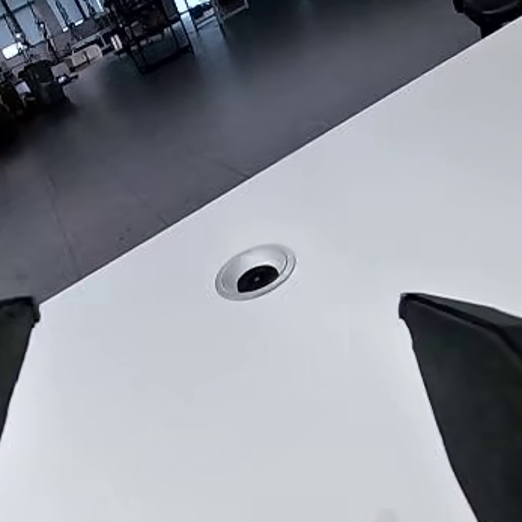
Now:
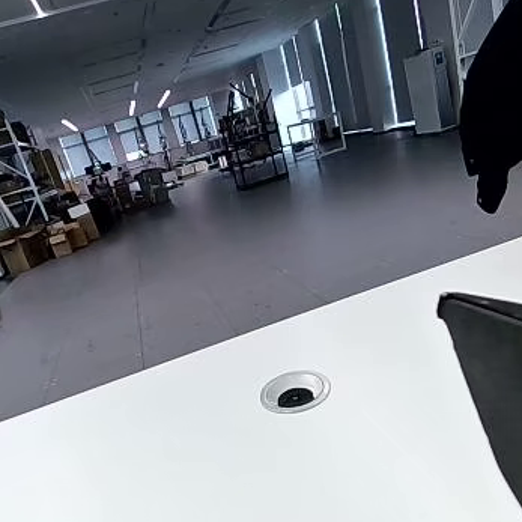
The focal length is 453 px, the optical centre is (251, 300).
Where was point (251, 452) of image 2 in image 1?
[220, 347]
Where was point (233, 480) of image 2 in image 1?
[206, 383]
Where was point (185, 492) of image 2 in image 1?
[153, 409]
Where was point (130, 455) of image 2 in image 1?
[77, 380]
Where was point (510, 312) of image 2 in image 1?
on the gripper
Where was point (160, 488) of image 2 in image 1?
[121, 410]
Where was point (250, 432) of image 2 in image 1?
[214, 326]
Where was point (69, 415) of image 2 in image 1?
out of view
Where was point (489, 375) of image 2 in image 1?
on the gripper
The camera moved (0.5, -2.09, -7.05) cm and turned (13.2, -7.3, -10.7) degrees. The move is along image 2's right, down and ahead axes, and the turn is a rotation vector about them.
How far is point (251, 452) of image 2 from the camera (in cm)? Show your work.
Match in image 1: (220, 347)
Lens distortion: small
Corrected for the turn = (220, 347) rotated by (-13.2, 7.3, 10.7) degrees = (259, 455)
Disparity in x = 259 - 251 = 8 px, too small to triangulate
Estimated depth ≈ 36.5 cm
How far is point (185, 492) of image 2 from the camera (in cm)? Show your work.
Match in image 1: (153, 409)
Lens distortion: small
Corrected for the turn = (153, 409) rotated by (-13.2, 7.3, 10.7) degrees = (177, 507)
Disparity in y = 507 - 492 = 15 px
Pixels from centre = 507 - 300 = 207 px
Depth = (focal length * move down - pixels from centre * move ahead) / disparity = (453 * (-2.09) - 207 * (-7.05)) / 15 = (-946.77 - (-1459.35)) / 15 = 512.58 / 15 = 34.2 cm
